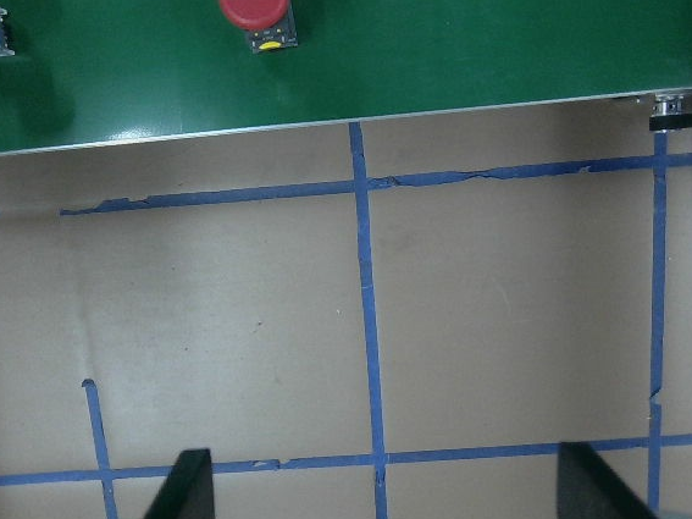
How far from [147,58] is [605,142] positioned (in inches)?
13.76

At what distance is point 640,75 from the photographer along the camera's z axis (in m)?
0.369

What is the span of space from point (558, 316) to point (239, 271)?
0.270 meters

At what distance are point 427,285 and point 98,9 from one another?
316 millimetres

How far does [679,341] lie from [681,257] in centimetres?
7.2

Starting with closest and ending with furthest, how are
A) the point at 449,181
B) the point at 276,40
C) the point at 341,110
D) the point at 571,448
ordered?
the point at 571,448 → the point at 276,40 → the point at 341,110 → the point at 449,181

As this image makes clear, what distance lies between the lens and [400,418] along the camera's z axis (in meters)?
0.498

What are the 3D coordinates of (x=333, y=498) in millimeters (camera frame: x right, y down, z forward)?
(-11, 215, 513)

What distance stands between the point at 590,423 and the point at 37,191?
50.8cm

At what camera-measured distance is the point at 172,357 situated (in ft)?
1.609

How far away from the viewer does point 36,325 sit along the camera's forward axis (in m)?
0.487

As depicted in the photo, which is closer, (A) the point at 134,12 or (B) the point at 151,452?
(A) the point at 134,12

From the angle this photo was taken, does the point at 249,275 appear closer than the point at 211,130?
No

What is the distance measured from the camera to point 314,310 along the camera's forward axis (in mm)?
481

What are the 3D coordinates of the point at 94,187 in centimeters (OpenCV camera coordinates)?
(-20.7, -5.9, 46.4)

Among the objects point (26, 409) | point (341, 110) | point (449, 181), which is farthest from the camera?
point (26, 409)

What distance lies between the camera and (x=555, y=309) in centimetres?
47.8

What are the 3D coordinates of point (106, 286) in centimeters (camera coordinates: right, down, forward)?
(-20.3, 2.3, 47.9)

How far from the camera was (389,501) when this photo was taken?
1.681 ft

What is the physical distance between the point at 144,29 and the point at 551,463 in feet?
1.556

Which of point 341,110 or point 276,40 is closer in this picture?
point 276,40

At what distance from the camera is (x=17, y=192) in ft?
1.526

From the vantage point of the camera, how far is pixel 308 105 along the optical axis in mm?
376
